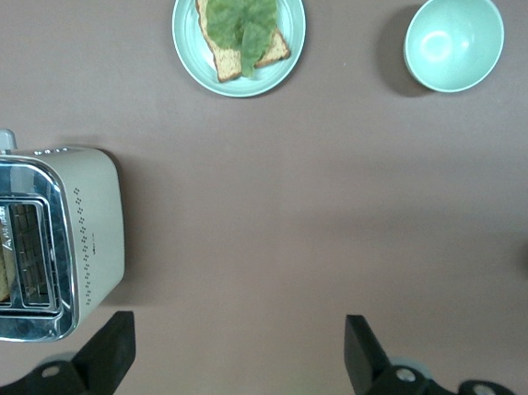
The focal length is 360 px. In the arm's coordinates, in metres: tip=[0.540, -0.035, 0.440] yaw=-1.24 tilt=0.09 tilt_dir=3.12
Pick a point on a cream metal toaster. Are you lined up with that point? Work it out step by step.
Cream metal toaster: pixel (43, 241)
Going straight down, the gripper lands at: (265, 189)
Gap right in the picture ≈ -0.277 m
Gap up in the picture ≈ -0.036 m
Picture right, in the arm's axes = (cos(yaw), sin(yaw)) = (cos(-1.24), sin(-1.24)) = (0.325, -0.946)
Picture up, in the arm's axes = (-sin(yaw), cos(yaw)) = (0.946, 0.325)
Move = gap right · picture right + gap up · picture up = -0.277 · (0.325, -0.946) + (-0.036) · (0.946, 0.325) = (-0.124, 0.250) m
New position = tip + move = (0.540, -0.035) + (-0.124, 0.250) = (0.416, 0.215) m
Length of the move = √((-0.124)² + 0.250²) = 0.279 m
Lined up (within 0.02 m)? 0.279 ≥ 0.02, so no
